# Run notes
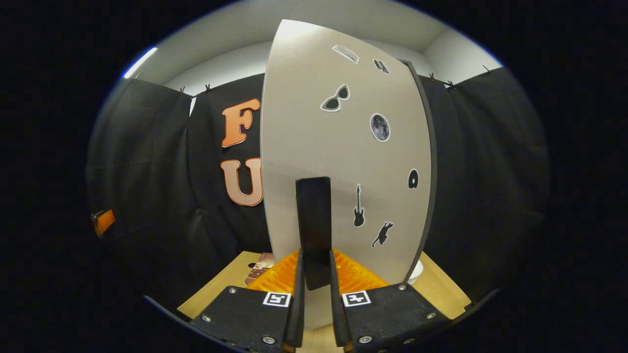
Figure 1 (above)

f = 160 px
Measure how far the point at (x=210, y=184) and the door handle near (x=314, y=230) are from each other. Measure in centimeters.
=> That's roughly 95.7cm.
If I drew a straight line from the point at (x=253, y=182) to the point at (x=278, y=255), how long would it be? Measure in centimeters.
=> I get 71.4cm.
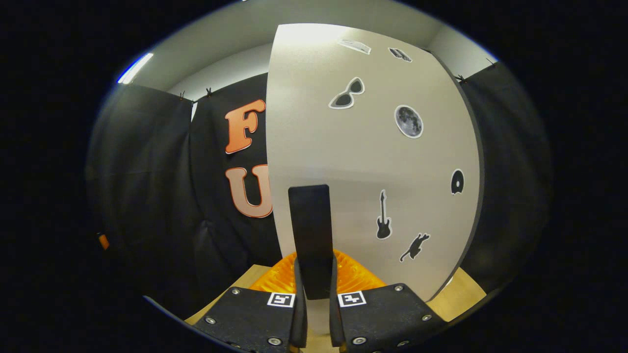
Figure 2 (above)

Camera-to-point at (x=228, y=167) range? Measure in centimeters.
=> Approximately 71.4cm.
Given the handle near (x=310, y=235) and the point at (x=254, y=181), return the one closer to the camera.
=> I'd say the handle near (x=310, y=235).
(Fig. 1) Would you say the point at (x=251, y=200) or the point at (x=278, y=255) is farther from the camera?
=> The point at (x=251, y=200).
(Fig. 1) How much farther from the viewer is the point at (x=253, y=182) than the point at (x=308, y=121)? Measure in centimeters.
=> Approximately 63.5cm.
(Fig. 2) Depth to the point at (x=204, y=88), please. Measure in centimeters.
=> Its depth is about 79.8cm.
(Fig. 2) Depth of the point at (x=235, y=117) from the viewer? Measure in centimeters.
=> It's about 71.3cm away.
